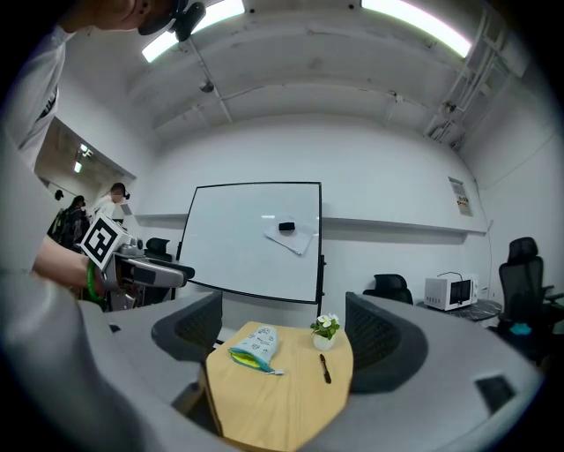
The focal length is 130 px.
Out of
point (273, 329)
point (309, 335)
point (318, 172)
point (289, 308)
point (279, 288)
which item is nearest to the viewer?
point (273, 329)

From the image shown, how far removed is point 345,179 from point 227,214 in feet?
3.650

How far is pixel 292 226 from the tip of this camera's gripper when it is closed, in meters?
0.808

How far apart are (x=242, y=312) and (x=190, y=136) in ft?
9.083

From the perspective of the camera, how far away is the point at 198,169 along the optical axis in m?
1.466

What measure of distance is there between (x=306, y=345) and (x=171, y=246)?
1.762 meters

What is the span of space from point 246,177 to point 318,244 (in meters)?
0.973

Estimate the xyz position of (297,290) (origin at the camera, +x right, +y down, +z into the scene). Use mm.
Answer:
(104, 408, 826)

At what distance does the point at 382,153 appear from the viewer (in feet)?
3.907

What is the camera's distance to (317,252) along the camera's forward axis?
872 mm

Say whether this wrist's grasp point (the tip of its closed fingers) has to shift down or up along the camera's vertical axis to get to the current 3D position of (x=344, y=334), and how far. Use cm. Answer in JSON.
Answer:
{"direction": "down", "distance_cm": 46.8}

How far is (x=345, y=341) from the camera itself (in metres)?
0.450

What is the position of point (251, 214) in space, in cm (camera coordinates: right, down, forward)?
(-23.1, -11.4, 100.5)

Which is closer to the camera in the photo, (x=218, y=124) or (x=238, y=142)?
(x=238, y=142)

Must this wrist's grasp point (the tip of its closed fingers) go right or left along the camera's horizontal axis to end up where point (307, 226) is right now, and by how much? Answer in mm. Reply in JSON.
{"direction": "right", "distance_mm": 187}

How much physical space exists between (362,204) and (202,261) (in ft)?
4.730

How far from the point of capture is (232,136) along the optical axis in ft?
5.099

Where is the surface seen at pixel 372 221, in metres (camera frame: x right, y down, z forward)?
(0.795, -0.068, 1.033)

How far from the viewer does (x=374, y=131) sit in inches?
51.19

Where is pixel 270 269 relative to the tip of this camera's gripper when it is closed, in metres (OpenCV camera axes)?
(-0.071, 0.225, 0.776)

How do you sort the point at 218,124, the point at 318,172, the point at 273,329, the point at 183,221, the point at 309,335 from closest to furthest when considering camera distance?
the point at 273,329 < the point at 309,335 < the point at 318,172 < the point at 183,221 < the point at 218,124

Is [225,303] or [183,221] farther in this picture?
[183,221]

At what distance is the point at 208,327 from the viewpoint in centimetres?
6.1

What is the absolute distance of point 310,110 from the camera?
147.2 cm

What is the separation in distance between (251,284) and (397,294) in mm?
1196

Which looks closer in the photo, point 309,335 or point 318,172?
point 309,335

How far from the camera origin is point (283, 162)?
50.78 inches
